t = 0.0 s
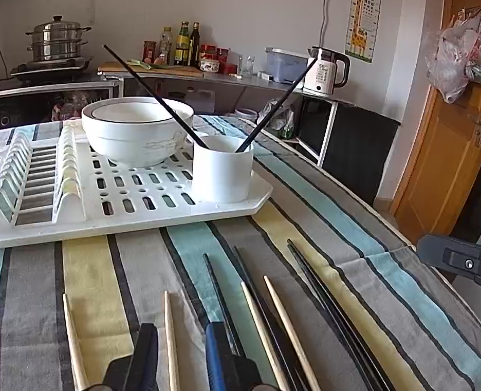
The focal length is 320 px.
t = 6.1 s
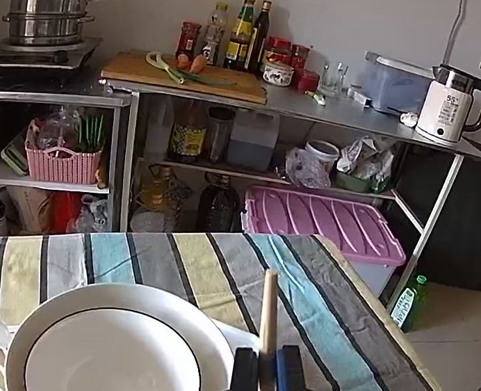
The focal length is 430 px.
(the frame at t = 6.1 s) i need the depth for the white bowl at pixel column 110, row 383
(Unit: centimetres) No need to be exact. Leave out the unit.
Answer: 26
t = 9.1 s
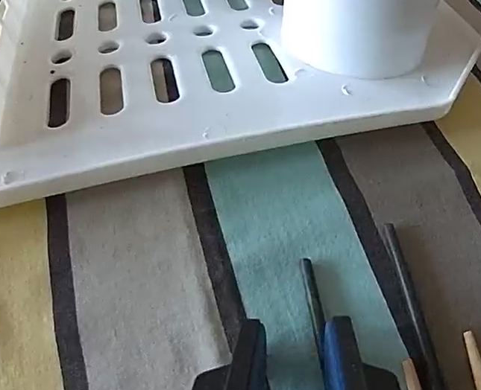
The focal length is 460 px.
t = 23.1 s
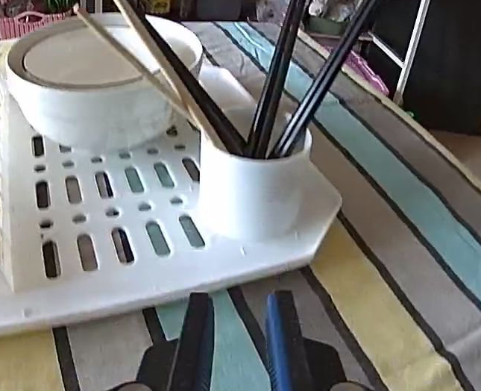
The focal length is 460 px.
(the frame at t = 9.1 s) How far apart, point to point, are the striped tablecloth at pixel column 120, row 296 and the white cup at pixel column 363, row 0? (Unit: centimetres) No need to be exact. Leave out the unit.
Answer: 13
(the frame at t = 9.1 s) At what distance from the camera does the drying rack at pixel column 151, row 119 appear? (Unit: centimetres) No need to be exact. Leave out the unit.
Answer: 17
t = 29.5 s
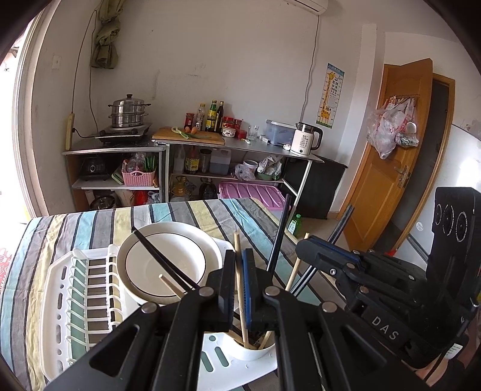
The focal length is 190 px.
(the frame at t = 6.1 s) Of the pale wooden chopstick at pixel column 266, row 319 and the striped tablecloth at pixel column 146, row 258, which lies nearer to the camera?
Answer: pale wooden chopstick
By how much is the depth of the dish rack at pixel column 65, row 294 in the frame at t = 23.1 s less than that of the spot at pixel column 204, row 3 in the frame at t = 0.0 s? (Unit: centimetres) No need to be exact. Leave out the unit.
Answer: 127
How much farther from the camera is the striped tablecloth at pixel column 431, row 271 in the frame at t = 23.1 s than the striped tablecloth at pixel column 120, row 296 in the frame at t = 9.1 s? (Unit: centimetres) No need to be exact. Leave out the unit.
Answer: 17
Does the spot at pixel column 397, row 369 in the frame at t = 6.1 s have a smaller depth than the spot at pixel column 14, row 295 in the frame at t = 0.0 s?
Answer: no
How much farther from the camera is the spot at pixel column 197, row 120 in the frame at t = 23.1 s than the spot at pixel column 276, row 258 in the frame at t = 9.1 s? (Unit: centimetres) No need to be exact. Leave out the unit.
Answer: 11
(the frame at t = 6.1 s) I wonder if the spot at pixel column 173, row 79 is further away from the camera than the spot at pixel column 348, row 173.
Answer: no
